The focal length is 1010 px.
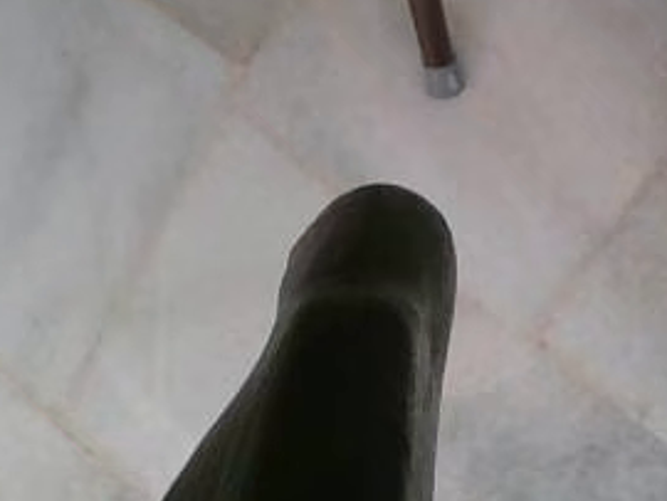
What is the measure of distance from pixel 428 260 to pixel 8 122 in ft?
2.487

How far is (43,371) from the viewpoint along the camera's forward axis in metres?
0.795

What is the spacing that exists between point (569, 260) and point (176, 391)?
29.8 cm

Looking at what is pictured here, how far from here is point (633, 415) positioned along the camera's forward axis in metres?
0.668

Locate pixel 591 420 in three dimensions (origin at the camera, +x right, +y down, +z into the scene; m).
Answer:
(0.175, 0.116, 0.676)

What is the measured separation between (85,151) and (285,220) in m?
0.164

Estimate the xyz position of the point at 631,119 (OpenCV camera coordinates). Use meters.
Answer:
(0.202, -0.089, 0.666)

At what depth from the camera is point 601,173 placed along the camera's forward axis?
671 millimetres

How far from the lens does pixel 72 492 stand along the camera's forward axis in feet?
2.585

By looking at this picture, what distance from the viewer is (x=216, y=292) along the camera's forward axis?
752mm

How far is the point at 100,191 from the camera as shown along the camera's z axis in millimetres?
780

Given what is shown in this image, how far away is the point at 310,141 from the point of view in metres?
0.729

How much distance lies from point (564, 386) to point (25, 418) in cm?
39.8

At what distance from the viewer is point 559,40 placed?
0.679 metres

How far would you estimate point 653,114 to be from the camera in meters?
0.661

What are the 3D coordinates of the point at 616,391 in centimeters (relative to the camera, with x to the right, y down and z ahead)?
(19.1, 9.6, 67.1)

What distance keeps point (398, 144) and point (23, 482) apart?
1.228 ft
